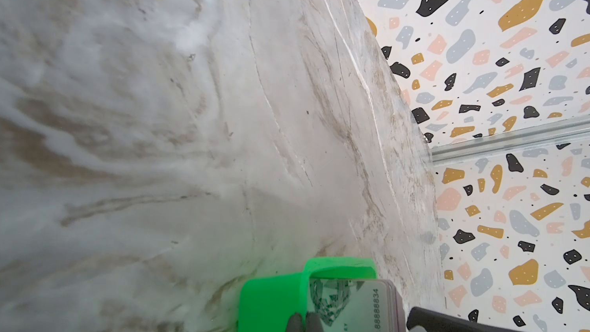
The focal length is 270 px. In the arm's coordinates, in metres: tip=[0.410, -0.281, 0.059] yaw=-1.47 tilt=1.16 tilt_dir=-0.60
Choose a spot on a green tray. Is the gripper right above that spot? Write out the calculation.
Green tray: pixel (264, 305)
Where the gripper would land: (221, 316)
Offset right in the picture ≈ 0.008 m
Offset up in the picture ≈ 0.005 m
Picture right, in the arm's axes = (cos(yaw), sin(yaw)) = (cos(-1.47), sin(-1.47)) = (0.101, -0.995)
Picture up, in the arm's axes = (-sin(yaw), cos(yaw)) = (0.995, 0.101)
Move = offset right × picture right + offset up × picture up = 0.008 × (0.101, -0.995) + 0.005 × (0.995, 0.101) = (0.006, -0.007) m
New position = tip + move = (0.410, -0.281) + (0.006, -0.007) = (0.416, -0.288) m
Length of the move = √(0.006² + (-0.007)²) = 0.009 m
Lined up (within 0.02 m)? 0.009 < 0.02, so yes
